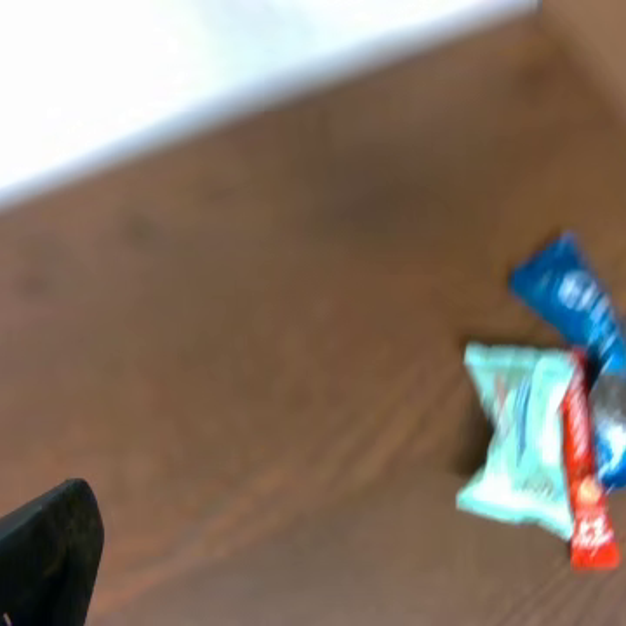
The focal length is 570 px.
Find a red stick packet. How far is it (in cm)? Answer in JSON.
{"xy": [593, 546], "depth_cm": 40.8}
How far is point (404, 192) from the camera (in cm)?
52.2
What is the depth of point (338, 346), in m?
0.465
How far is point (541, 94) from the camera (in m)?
0.568
